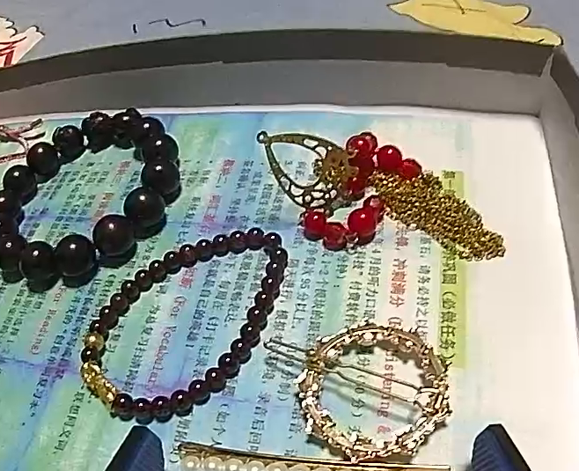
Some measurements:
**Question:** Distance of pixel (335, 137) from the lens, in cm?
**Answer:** 20.8cm

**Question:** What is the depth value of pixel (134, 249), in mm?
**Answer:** 182mm

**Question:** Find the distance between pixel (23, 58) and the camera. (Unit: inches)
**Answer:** 12.2in

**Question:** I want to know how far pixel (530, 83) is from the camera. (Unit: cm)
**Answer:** 19.2cm

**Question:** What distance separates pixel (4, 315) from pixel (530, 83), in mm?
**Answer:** 212mm

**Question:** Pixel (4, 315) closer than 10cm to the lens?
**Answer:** no

